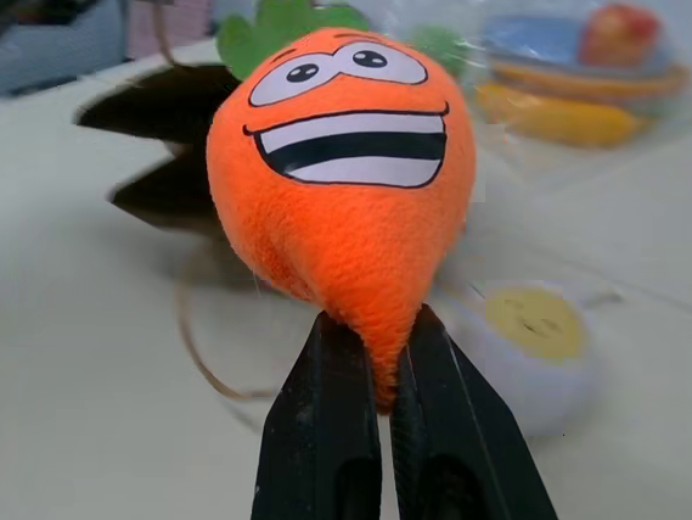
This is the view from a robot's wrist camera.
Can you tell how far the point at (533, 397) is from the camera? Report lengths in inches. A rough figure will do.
8
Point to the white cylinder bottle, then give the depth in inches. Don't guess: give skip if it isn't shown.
skip
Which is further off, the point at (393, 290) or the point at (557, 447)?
point at (557, 447)
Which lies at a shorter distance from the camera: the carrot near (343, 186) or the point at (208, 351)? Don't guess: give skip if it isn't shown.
carrot near (343, 186)
